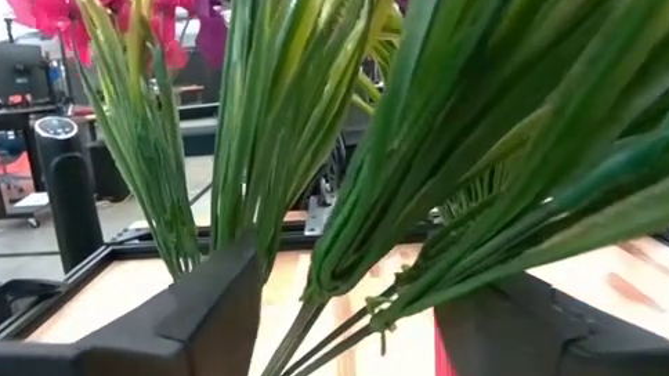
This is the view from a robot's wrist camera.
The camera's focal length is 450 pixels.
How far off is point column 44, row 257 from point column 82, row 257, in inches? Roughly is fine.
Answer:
74 inches.
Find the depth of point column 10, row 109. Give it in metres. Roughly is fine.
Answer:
3.40 metres.
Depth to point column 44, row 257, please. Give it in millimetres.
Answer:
2856 millimetres.
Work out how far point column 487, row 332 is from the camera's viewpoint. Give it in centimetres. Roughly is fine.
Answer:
8 centimetres.
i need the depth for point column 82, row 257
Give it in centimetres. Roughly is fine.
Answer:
138 centimetres.
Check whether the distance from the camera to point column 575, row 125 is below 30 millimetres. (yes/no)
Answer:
No.
